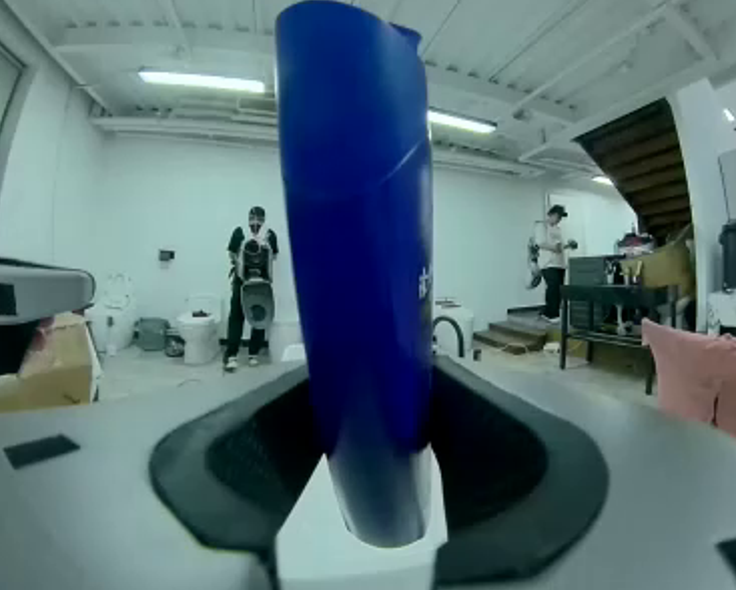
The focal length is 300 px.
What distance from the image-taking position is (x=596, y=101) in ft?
7.86

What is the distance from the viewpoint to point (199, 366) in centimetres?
289.3

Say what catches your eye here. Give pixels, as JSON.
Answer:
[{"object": "tall blue bottle", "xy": [353, 300]}]

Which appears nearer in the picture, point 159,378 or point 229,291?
point 159,378

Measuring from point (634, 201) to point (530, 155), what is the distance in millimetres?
1810

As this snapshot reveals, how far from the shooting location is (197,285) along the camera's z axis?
11.339 feet

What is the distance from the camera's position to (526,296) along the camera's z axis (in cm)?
466.2

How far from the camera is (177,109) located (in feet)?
9.21

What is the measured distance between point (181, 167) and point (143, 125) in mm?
696

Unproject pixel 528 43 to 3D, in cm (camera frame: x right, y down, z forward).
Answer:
(135.0, -199.4, 171.6)

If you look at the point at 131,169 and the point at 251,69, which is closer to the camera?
the point at 251,69

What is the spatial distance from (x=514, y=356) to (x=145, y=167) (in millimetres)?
5064

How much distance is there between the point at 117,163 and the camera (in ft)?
9.88

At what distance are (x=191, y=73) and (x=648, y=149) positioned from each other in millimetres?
5086

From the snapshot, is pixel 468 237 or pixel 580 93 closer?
pixel 580 93

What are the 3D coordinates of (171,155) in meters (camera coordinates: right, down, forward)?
(-2.535, -1.611, 3.173)

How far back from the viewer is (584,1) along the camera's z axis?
1.15 metres

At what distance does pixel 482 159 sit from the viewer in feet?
12.17
